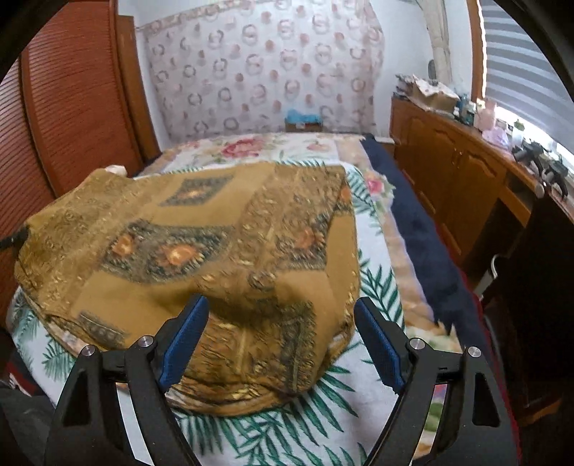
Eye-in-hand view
- Check the photo: how much farther is point [121, 174] than point [322, 407]?
- 13.1 inches
- Which is nearest the camera out of point [245, 216] and point [231, 194]?
- point [245, 216]
- What's the range from the camera to point [145, 223]?
- 10.4 inches
- Which is at less depth: point [381, 67] or point [202, 132]?
- point [381, 67]
- How far would I have to move to get from point [231, 194] to point [202, 132] in a straight line?
- 83.3 inches
